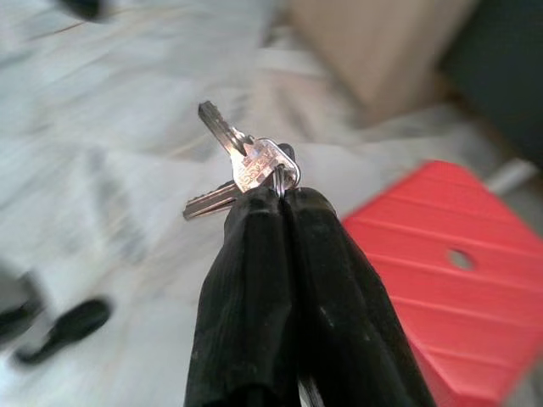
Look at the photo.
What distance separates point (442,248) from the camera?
450 millimeters
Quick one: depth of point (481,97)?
902 millimeters
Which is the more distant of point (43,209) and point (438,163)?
point (43,209)
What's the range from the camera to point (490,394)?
368 millimeters
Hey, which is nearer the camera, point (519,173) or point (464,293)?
point (464,293)
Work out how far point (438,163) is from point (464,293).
208 millimeters
